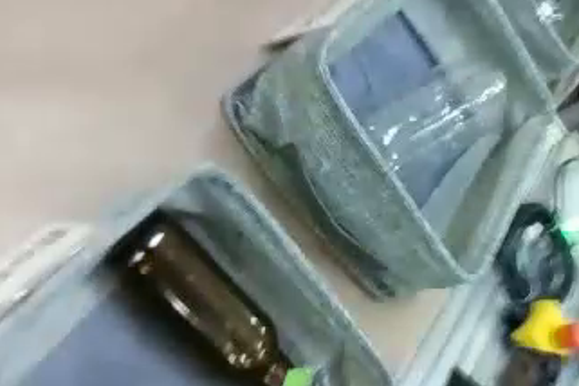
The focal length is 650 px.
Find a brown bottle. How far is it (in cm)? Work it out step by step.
Location: (168, 260)
Opposite edges: (191, 325), (234, 283)
Apparent size = sqrt((234 - 191)^2 + (325 - 283)^2) = 60 px
Physical size: about 3.8 cm
Distance = focal length * physical size / apparent size = 650 * 3.8 / 60 = 41.2 cm
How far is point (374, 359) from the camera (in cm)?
44.7
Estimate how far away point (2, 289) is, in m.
0.307
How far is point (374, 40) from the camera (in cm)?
62.1
